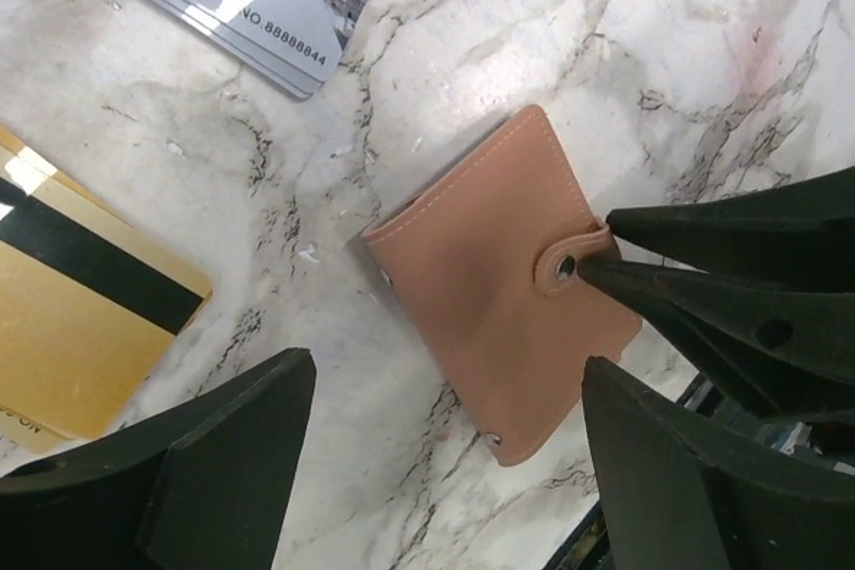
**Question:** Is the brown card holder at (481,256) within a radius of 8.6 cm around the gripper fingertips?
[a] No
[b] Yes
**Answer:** b

